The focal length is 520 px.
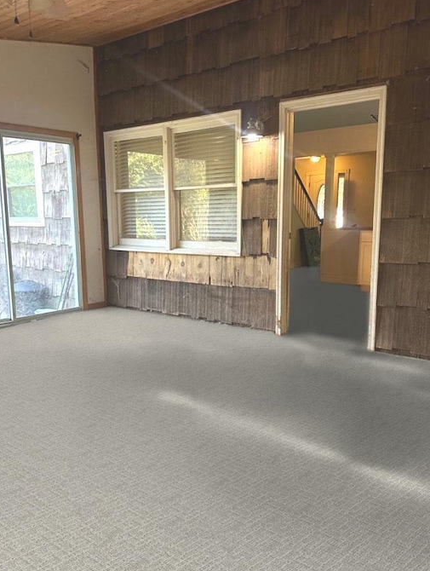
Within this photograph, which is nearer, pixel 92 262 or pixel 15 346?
pixel 15 346

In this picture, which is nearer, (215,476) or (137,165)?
(215,476)

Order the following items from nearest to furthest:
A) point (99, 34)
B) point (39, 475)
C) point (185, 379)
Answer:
point (39, 475) → point (185, 379) → point (99, 34)

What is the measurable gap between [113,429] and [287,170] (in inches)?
126

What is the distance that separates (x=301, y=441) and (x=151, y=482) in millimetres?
883

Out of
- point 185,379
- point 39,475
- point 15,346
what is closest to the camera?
point 39,475

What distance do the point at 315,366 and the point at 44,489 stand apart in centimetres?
247

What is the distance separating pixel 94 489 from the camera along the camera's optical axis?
2.27m

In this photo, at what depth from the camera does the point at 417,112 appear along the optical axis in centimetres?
420

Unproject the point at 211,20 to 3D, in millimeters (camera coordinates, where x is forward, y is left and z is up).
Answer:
(5319, 38, 2680)

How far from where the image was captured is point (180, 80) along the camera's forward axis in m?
5.66

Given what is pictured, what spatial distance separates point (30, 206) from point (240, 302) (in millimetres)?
2660

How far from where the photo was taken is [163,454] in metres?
2.61

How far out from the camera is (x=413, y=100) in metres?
4.21

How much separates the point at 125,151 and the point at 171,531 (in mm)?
5274

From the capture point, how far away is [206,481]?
2.36 meters

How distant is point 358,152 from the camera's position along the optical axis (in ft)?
28.6

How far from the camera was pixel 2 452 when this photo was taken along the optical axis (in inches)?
103

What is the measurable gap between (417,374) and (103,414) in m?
2.38

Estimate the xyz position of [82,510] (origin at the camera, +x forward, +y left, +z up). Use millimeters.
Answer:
(2115, 553, -933)

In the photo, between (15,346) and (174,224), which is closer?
(15,346)

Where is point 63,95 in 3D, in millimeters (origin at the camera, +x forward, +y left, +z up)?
(6064, 1773, 2221)

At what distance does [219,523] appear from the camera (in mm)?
2033
